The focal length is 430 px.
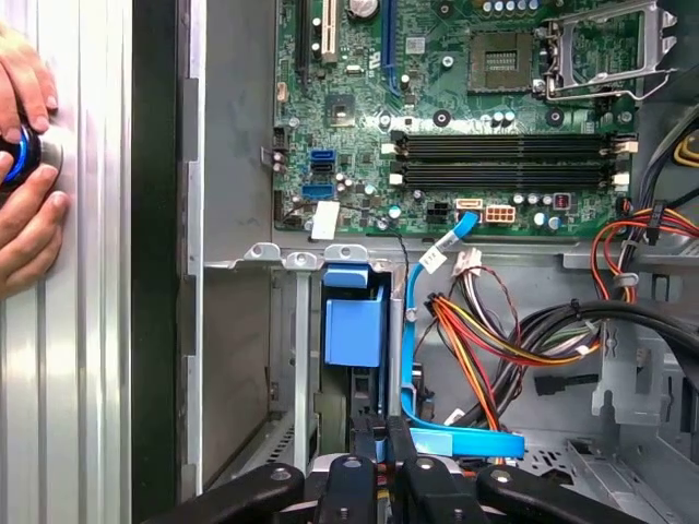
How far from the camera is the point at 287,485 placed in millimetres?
101

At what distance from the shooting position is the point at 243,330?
10.89 inches

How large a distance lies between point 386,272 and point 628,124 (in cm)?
22.0

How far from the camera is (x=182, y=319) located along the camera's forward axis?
170mm

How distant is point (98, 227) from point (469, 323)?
12.15 inches

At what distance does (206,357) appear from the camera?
0.729 feet

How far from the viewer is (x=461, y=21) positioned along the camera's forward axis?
0.964 ft

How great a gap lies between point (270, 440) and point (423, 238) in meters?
0.170

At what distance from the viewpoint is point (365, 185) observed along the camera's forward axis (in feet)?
1.005

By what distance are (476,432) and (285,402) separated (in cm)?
18.1

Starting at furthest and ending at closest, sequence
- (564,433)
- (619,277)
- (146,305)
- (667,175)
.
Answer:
1. (564,433)
2. (667,175)
3. (619,277)
4. (146,305)

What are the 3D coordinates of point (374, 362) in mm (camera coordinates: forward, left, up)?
(170, -10, -37)

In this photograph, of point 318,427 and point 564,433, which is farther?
point 564,433

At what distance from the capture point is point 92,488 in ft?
1.216

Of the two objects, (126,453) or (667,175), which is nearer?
(667,175)

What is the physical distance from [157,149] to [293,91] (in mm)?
174

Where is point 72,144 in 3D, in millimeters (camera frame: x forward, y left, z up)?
(361, 234, 104)

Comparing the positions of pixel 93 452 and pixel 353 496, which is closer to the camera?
pixel 353 496

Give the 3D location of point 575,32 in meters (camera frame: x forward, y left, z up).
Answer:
(0.283, -0.149, 0.156)

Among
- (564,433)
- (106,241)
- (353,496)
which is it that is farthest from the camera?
(106,241)

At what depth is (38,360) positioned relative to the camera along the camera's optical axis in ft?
1.222

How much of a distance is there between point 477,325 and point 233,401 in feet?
0.489

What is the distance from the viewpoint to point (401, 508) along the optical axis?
11.0 centimetres
